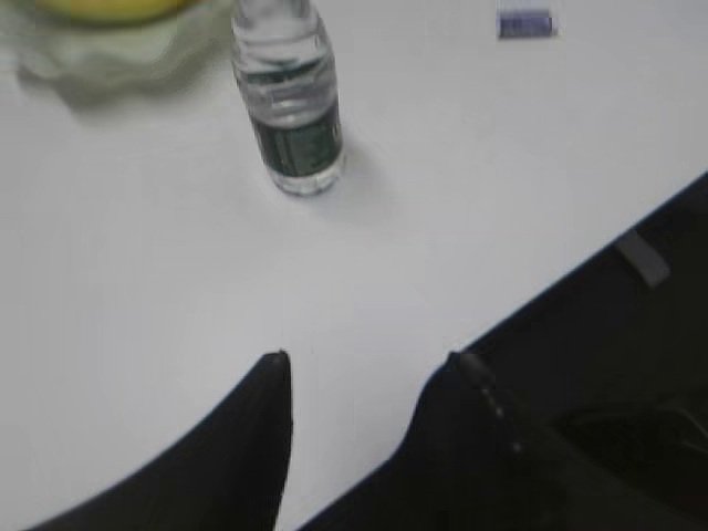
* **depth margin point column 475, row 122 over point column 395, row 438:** 98 millimetres.
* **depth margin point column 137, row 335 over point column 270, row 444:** 252 millimetres.
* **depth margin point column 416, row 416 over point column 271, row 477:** 221 millimetres.
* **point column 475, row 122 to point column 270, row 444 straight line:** 357 millimetres.
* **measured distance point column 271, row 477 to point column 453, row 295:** 265 millimetres.
